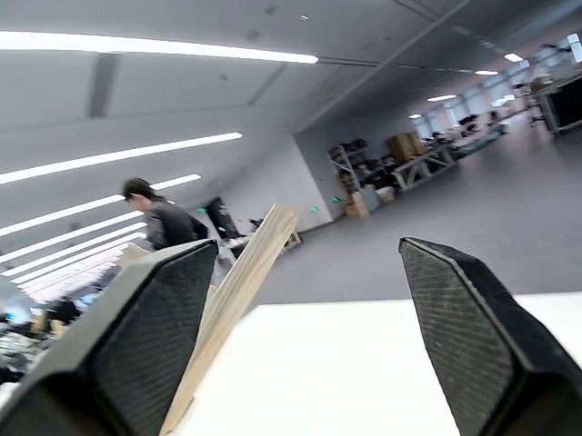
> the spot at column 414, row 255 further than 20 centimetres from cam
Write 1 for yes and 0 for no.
0
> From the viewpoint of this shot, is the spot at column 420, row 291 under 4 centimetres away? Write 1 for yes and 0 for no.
0
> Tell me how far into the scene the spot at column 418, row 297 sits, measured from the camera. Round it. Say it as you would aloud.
nine centimetres
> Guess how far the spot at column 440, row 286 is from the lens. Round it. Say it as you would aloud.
seven centimetres
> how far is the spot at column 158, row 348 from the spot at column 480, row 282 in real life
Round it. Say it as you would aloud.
eight centimetres
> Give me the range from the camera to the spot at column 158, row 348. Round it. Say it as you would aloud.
seven centimetres
